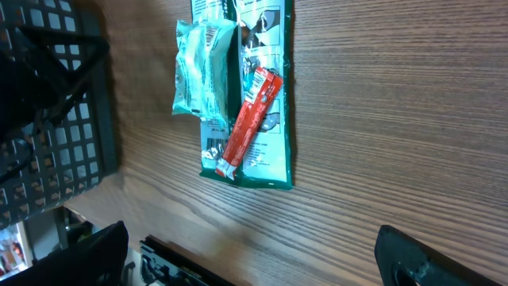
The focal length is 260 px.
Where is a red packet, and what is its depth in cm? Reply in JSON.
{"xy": [267, 83], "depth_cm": 27.7}
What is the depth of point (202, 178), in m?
0.396
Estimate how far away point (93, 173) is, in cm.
47.5
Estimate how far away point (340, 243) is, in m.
0.293
